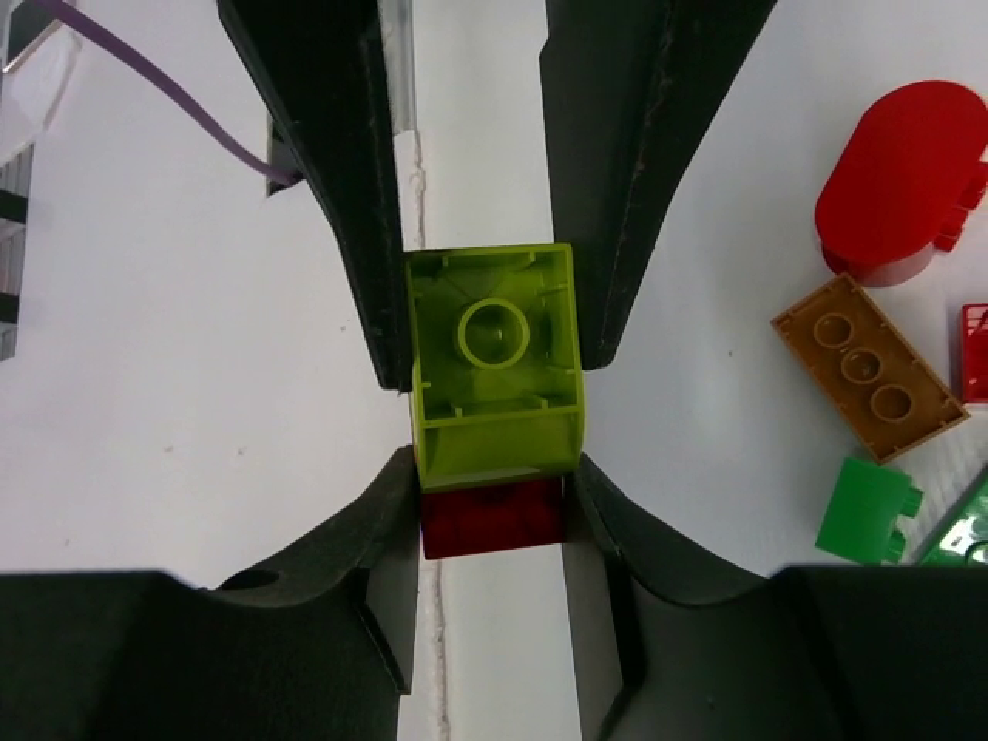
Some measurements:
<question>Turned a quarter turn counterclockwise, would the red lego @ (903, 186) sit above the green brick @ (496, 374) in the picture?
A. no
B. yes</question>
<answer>B</answer>
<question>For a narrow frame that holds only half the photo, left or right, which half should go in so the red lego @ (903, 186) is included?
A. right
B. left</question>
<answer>A</answer>
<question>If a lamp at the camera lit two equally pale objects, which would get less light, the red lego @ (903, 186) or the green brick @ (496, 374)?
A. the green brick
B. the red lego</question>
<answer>B</answer>
